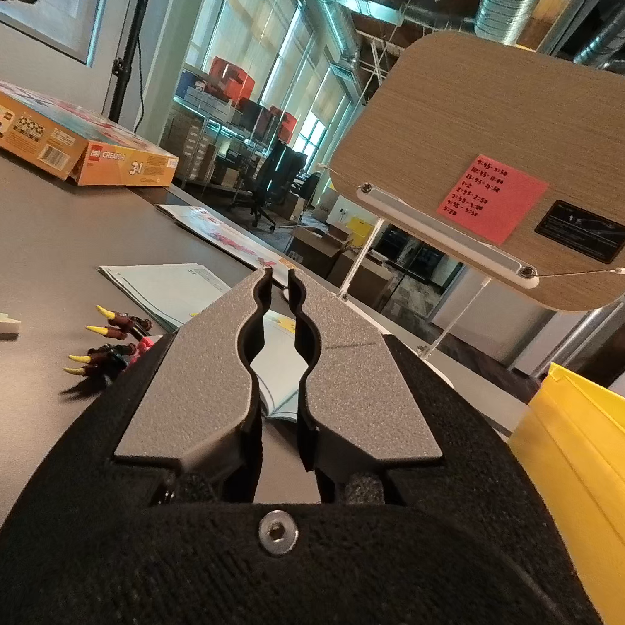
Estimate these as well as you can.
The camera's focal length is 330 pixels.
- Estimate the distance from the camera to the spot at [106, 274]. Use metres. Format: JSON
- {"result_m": 0.27}
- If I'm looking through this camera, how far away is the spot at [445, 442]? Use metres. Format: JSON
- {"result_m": 0.07}
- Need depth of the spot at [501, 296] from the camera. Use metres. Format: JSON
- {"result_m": 3.80}
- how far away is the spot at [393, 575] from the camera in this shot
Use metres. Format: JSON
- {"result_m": 0.05}
